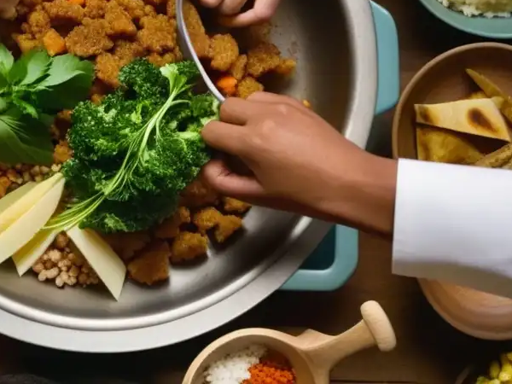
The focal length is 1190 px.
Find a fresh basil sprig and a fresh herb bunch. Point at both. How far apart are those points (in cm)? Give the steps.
Fresh basil sprig: at (27, 101), depth ≈ 95.8 cm
Fresh herb bunch: at (136, 148), depth ≈ 93.4 cm
Difference across the image ≈ 9.4 cm
Depth difference = 95.8 − 93.4 = 2.4 cm
Straight-line distance = √(difference across the image² + depth difference²) = √(9.4² + 2.4²) = 9.7 cm
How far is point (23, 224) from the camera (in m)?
0.97
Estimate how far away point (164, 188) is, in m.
0.93
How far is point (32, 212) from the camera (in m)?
0.97
